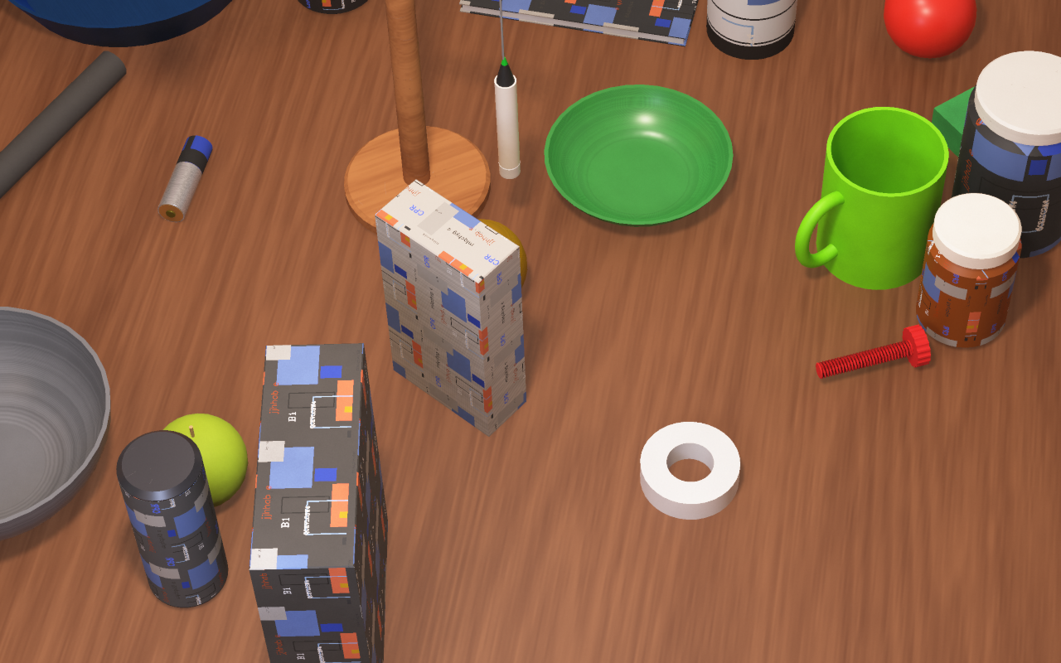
### what is distance of the jar at pixel (969, 270) to the camera
5.1 ft.

### What's the camera depth reading for the battery at pixel (185, 179)?
5.7 ft.

### From where this photo was taken, how far away is the marker at pixel (507, 122)?
5.3 ft.

### Calculate the distance from the spot at pixel (464, 558) to the battery at pixel (185, 179).
1.3 ft.

